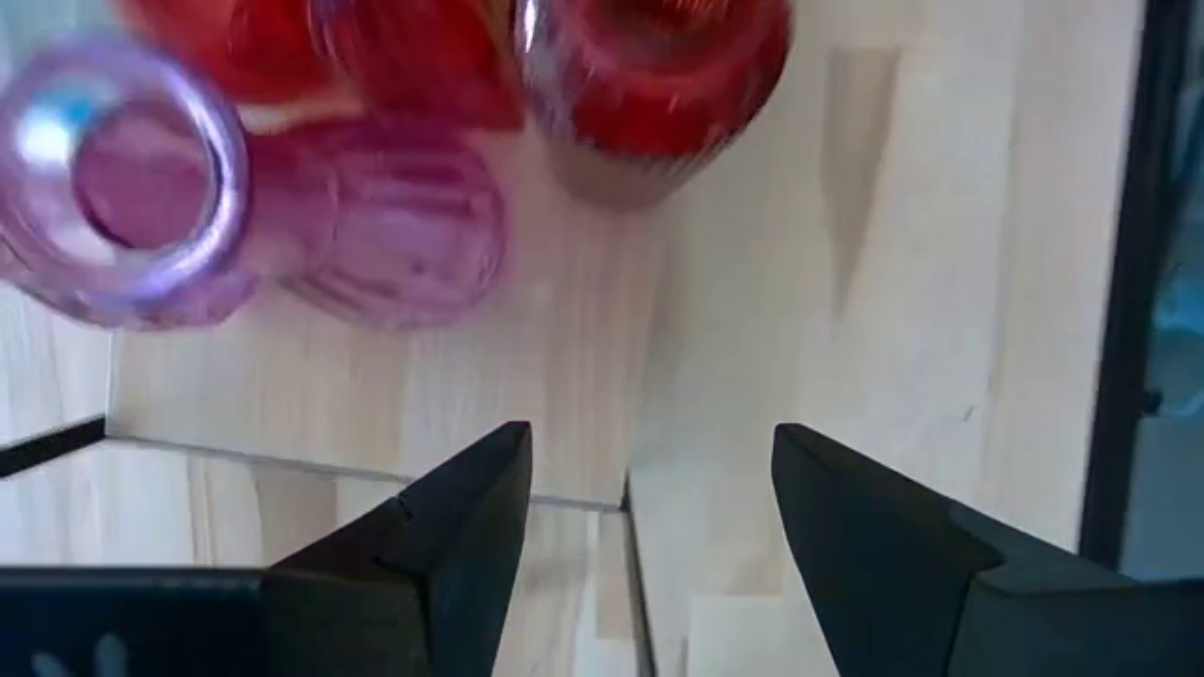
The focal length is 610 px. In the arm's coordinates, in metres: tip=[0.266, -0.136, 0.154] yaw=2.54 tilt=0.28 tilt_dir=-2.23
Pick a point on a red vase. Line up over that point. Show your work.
Red vase: pixel (649, 78)
Spot straight below the gripper: (629, 371)
Gap right in the picture ~ -0.002 m
Gap up in the picture ~ 0.062 m
Picture right, in the arm's axes = (cos(yaw), sin(yaw)) = (cos(2.54), sin(2.54)) = (-0.824, 0.566)
Picture up, in the arm's axes = (-sin(yaw), cos(yaw)) = (-0.566, -0.824)
Move = gap right * picture right + gap up * picture up = -0.002 * (-0.824, 0.566) + 0.062 * (-0.566, -0.824) = (-0.033, -0.052) m
New position = tip + move = (0.266, -0.136) + (-0.033, -0.052) = (0.233, -0.188) m
Distance to move = sqrt((-0.033)**2 + (-0.052)**2) = 0.062 m
Lined up to begin with (within 0.02 m)? 0.062 >= 0.02, so no
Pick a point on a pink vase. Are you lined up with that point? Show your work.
Pink vase: pixel (123, 179)
Spot straight below the gripper: (629, 371)
Gap right in the picture ~ -0.075 m
Gap up in the picture ~ 0.043 m
Picture right, in the arm's axes = (cos(yaw), sin(yaw)) = (cos(2.54), sin(2.54)) = (-0.824, 0.566)
Picture up, in the arm's axes = (-sin(yaw), cos(yaw)) = (-0.566, -0.824)
Move = gap right * picture right + gap up * picture up = -0.075 * (-0.824, 0.566) + 0.043 * (-0.566, -0.824) = (0.037, -0.078) m
New position = tip + move = (0.266, -0.136) + (0.037, -0.078) = (0.303, -0.214) m
Distance to move = sqrt(0.037**2 + (-0.078)**2) = 0.086 m
Lined up (within 0.02 m)? 0.086 >= 0.02, so no
